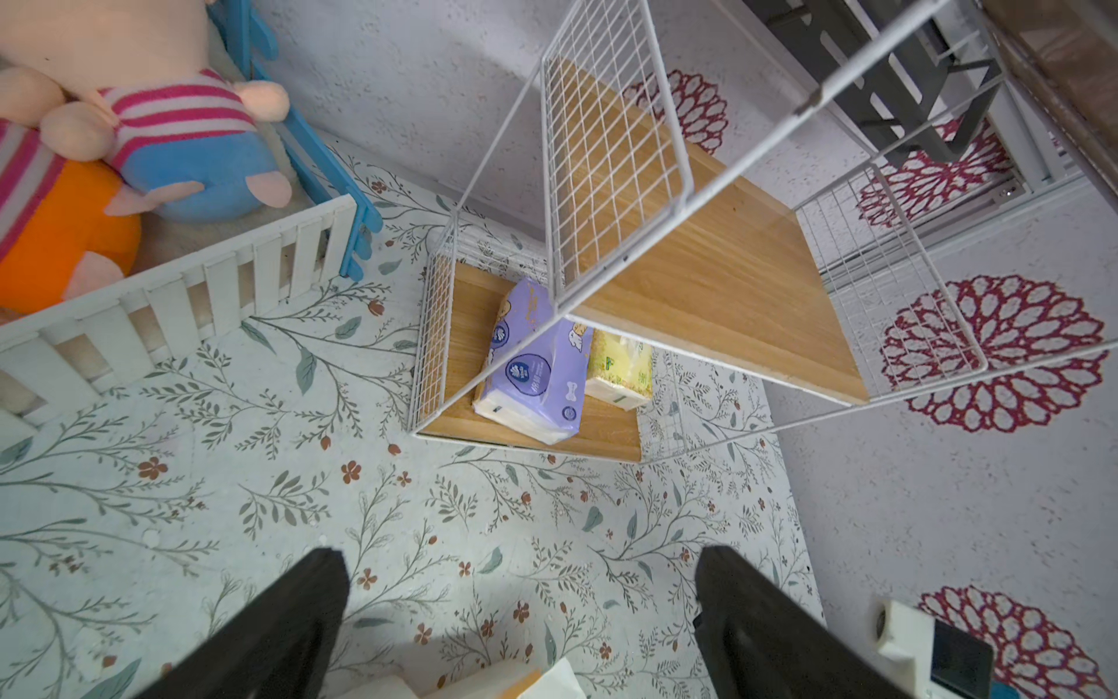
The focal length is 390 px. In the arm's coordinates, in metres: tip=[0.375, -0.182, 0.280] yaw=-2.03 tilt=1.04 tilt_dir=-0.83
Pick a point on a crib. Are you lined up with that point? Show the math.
Crib: at (91, 343)
Where the gripper would land if lowered straight down: (346, 559)
Gap right in the image ≈ -0.168 m
Gap up in the image ≈ 0.104 m
Image right, in the arm's axes = (cos(yaw), sin(yaw)) = (cos(-2.03), sin(-2.03)) = (-0.443, -0.896)
Image up, in the arm's axes = (-sin(yaw), cos(yaw)) = (0.896, -0.443)
Move = gap right · image right + gap up · image up = -0.168 · (-0.443, -0.896) + 0.104 · (0.896, -0.443) = (0.168, 0.104) m
New position = tip + move = (0.375, -0.182) + (0.168, 0.104) = (0.543, -0.078) m
Distance to move = √(0.168² + 0.104²) = 0.198 m
Lined up (within 0.02 m)? 0.198 ≥ 0.02, so no
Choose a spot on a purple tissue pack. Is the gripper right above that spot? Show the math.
Purple tissue pack: at (533, 391)
Where the gripper would land if lowered straight down: (346, 559)
Gap right in the image ≈ 0.127 m
Gap up in the image ≈ 0.131 m
Image right, in the arm's axes = (cos(yaw), sin(yaw)) = (cos(-2.03), sin(-2.03)) = (-0.443, -0.896)
Image up, in the arm's axes = (-sin(yaw), cos(yaw)) = (0.896, -0.443)
Move = gap right · image right + gap up · image up = 0.127 · (-0.443, -0.896) + 0.131 · (0.896, -0.443) = (0.061, -0.172) m
New position = tip + move = (0.375, -0.182) + (0.061, -0.172) = (0.436, -0.354) m
Distance to move = √(0.061² + (-0.172)²) = 0.182 m
Lined up (within 0.02 m)? 0.182 ≥ 0.02, so no
